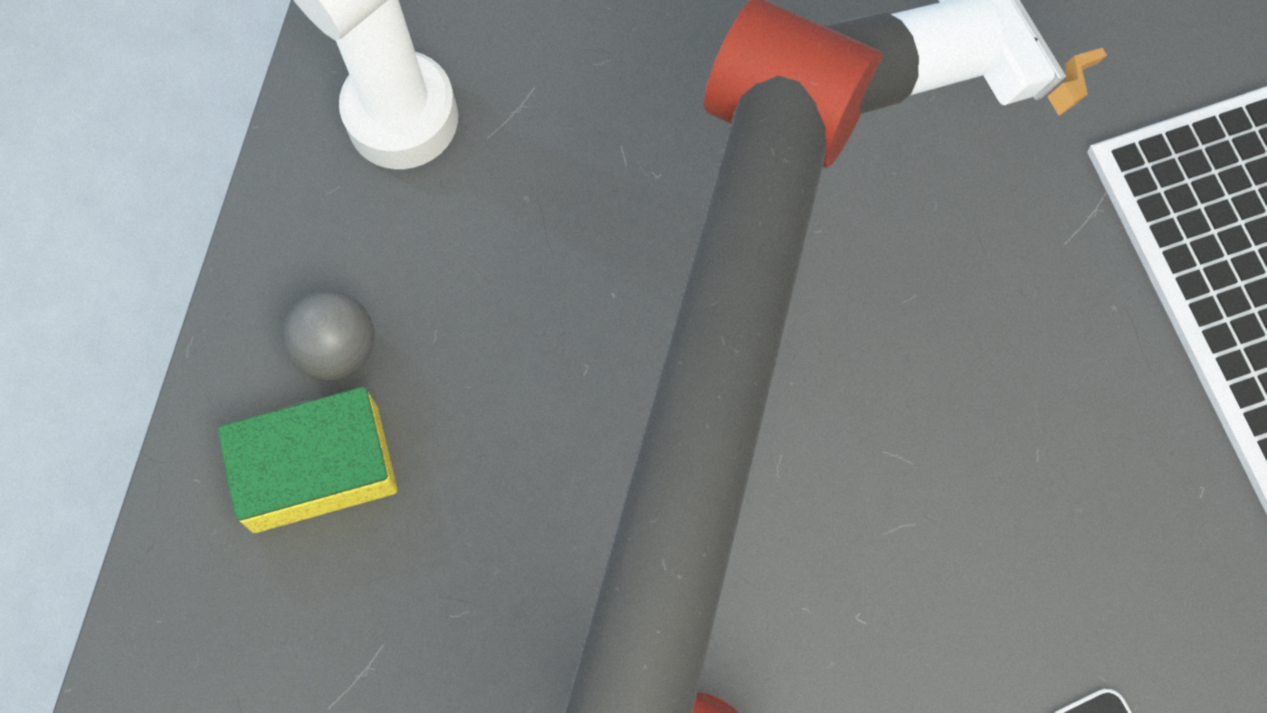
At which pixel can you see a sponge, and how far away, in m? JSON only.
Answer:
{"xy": [307, 460], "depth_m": 0.972}

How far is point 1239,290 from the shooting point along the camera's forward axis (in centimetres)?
100.9

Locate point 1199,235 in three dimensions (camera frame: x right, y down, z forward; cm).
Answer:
(36.1, -7.7, 102.6)

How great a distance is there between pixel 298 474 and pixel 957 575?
0.403 meters

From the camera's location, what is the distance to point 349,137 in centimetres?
107.7

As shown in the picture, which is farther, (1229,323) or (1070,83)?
(1229,323)

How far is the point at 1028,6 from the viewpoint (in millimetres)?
1103

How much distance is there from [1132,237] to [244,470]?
1.896 ft

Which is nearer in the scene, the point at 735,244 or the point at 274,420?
the point at 735,244

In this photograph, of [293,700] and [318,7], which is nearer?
[318,7]

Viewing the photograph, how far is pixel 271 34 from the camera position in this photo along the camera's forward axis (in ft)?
7.026

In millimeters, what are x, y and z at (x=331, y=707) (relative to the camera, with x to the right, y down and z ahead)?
(-180, 209, 961)

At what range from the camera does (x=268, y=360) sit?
40.80 inches

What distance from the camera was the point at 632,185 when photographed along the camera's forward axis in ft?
3.505

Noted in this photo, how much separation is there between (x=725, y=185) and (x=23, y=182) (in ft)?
5.033

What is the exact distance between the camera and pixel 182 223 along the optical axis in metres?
2.053

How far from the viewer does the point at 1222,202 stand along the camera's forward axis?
103.0 centimetres

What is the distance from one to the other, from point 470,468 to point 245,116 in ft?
4.030
